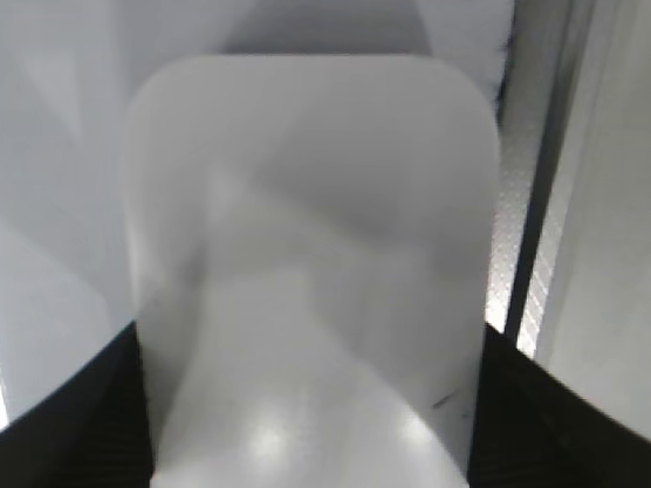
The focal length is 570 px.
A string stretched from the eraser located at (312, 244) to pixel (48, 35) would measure 66 mm.
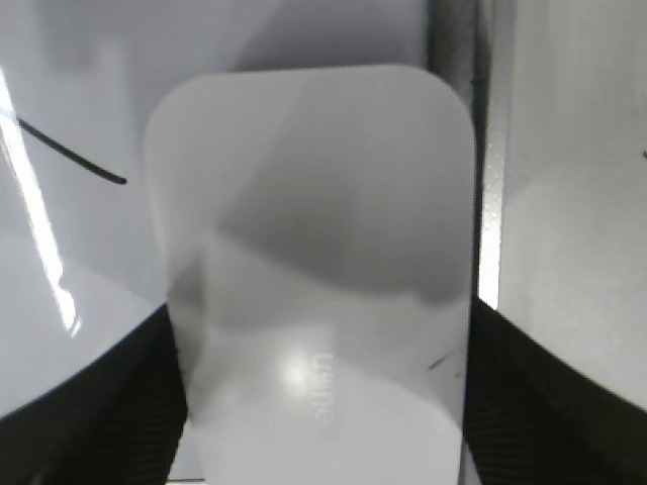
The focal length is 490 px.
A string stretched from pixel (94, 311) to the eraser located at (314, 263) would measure 80 mm.
